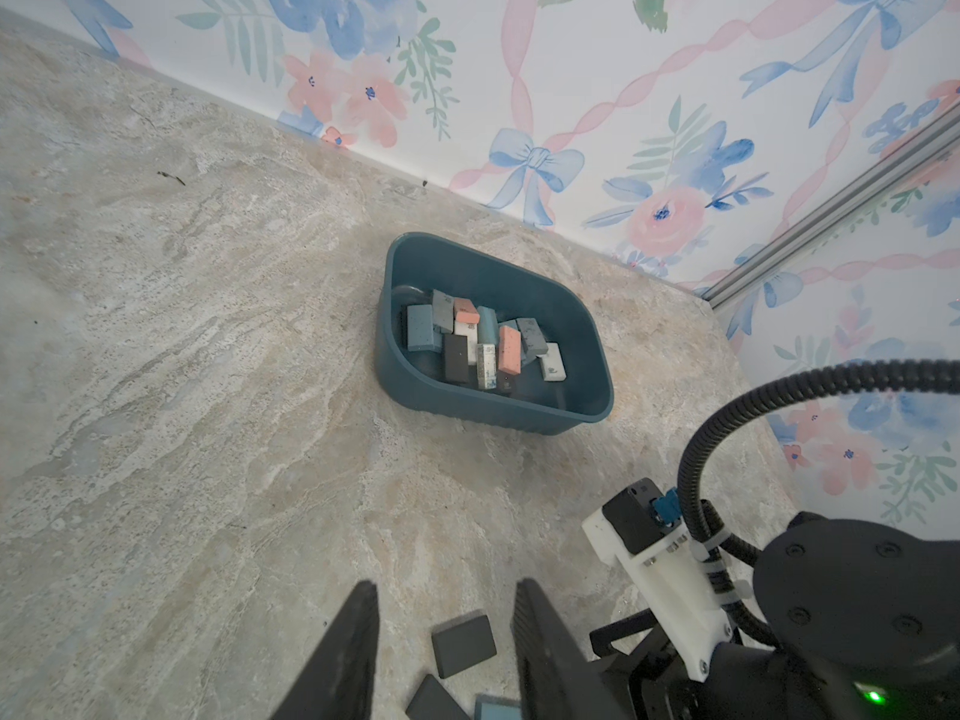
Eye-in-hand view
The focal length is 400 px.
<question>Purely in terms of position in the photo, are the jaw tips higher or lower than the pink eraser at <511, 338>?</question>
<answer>Lower</answer>
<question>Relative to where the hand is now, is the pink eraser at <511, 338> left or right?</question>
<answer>Right</answer>
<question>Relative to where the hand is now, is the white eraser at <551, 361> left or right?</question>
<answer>Right</answer>
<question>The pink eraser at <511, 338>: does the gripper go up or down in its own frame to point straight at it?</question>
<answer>Down</answer>
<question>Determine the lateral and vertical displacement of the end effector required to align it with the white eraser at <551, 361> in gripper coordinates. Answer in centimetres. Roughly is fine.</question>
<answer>Right by 12 centimetres and down by 12 centimetres</answer>
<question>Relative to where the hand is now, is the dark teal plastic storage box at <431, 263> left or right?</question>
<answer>Left</answer>
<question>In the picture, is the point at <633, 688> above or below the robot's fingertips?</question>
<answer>Below</answer>
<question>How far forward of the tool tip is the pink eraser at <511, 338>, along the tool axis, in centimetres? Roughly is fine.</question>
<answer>33 centimetres</answer>
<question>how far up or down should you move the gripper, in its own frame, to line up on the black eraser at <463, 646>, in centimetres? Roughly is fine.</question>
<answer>Down by 20 centimetres</answer>
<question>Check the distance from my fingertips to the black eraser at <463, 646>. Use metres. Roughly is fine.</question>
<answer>0.23 metres</answer>
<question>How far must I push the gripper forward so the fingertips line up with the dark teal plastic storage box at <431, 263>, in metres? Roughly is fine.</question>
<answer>0.35 metres</answer>
